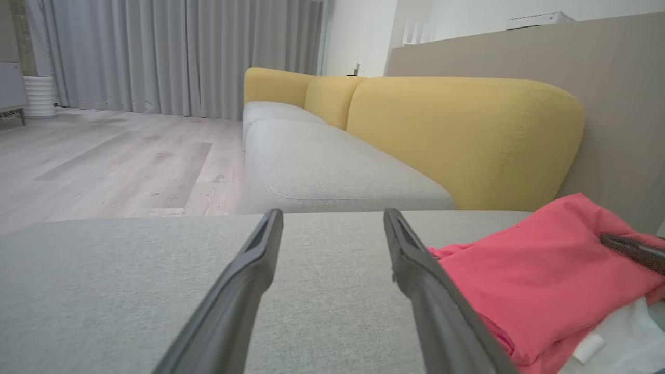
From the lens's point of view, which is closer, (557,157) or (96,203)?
(557,157)

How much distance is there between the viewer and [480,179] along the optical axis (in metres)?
0.717

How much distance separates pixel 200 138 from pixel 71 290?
2310mm

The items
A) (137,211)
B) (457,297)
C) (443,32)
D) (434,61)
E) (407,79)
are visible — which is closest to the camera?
(457,297)

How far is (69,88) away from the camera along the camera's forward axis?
2651 mm

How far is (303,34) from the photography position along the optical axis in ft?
10.616

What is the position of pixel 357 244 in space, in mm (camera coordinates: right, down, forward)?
(32, 62, 333)

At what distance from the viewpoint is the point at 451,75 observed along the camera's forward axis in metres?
1.217

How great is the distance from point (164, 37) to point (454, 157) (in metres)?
3.462

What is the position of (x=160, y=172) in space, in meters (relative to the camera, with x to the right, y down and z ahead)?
(-0.970, -0.144, 1.412)

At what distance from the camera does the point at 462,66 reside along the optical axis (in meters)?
1.151

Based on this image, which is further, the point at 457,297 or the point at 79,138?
the point at 79,138

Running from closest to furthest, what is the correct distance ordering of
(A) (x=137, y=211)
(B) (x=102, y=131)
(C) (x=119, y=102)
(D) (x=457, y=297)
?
(D) (x=457, y=297)
(A) (x=137, y=211)
(B) (x=102, y=131)
(C) (x=119, y=102)

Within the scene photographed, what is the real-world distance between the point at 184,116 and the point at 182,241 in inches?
135.42

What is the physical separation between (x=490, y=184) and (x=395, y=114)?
22.02 inches

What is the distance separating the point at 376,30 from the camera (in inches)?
74.30

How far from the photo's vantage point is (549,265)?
22.4cm

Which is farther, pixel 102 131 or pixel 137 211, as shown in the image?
pixel 102 131

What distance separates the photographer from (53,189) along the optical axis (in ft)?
3.510

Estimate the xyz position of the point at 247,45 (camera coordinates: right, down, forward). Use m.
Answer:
(-1.043, -1.870, 3.084)

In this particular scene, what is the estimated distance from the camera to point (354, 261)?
0.977 feet

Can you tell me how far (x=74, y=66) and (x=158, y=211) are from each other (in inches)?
118.17

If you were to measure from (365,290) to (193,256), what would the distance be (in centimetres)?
18.8
